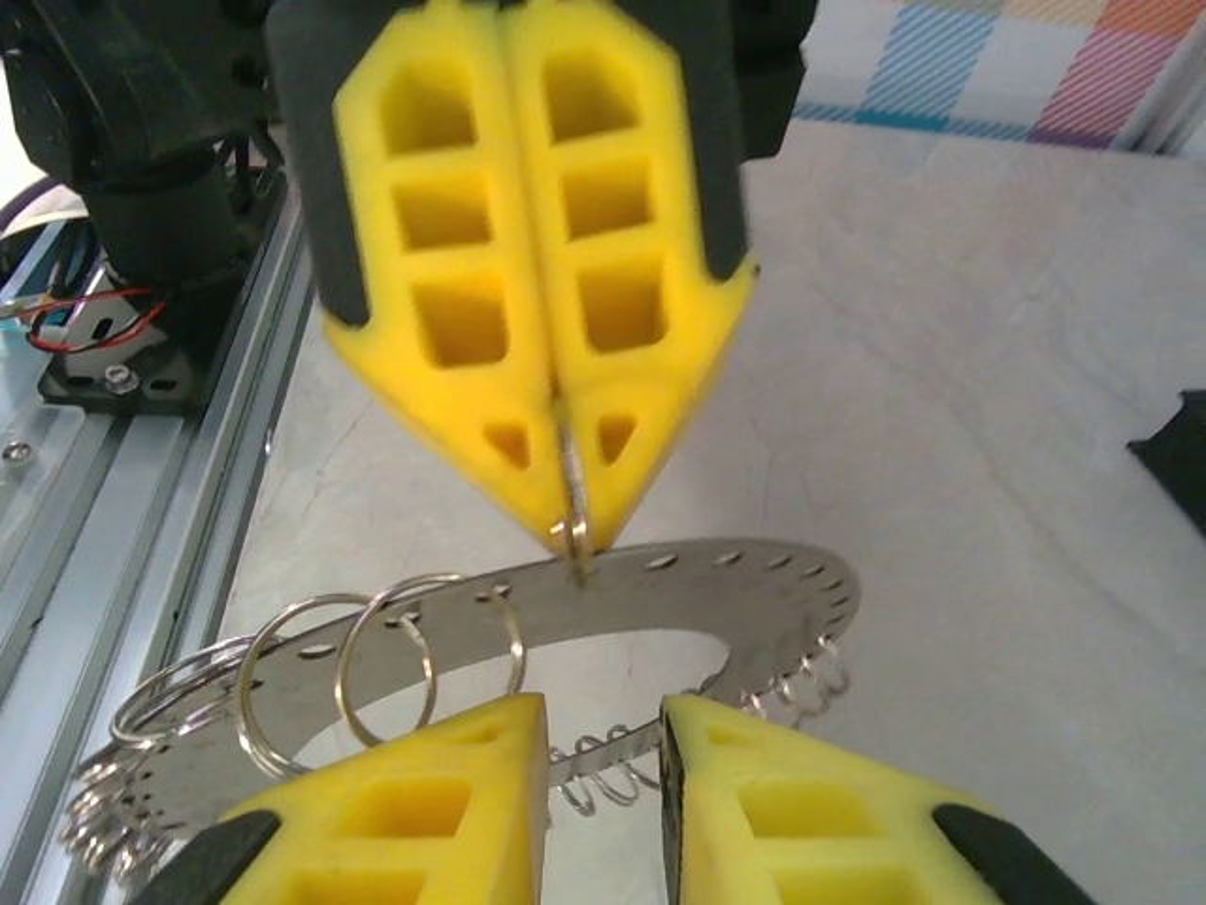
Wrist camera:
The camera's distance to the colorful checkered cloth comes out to 25.9 inches.
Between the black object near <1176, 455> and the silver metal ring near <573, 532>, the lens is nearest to the silver metal ring.
